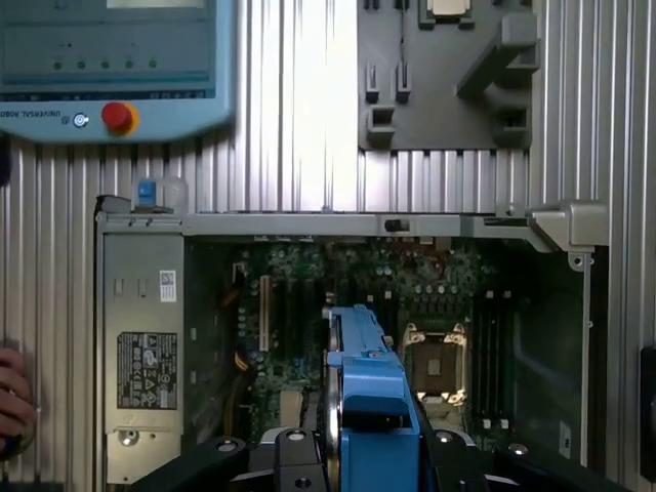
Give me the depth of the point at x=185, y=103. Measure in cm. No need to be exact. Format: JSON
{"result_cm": 45}
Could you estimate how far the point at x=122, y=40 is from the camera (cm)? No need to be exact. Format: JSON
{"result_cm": 46}
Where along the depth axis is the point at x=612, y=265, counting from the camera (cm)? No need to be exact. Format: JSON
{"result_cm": 49}
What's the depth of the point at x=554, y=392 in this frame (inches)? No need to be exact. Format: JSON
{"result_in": 15}
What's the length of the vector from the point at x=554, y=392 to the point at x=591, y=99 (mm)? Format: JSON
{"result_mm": 350}
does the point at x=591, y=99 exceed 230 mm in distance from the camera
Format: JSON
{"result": true}
